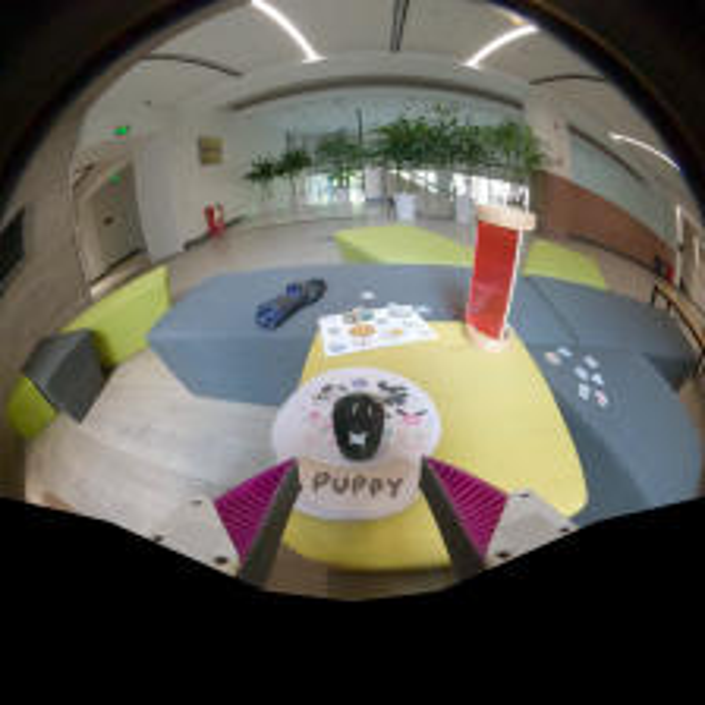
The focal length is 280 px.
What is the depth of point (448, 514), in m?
0.094
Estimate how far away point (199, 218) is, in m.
4.085
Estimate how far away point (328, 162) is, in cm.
497.9
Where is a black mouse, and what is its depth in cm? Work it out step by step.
Position in the image: (357, 417)
Edges: (358, 394), (358, 457)
Size in the image = 457 - 394 = 63 px
Physical size ≈ 7.6 cm
Depth = focal length * physical size / size in the image = 280 * 7.6 / 63 = 33.8 cm
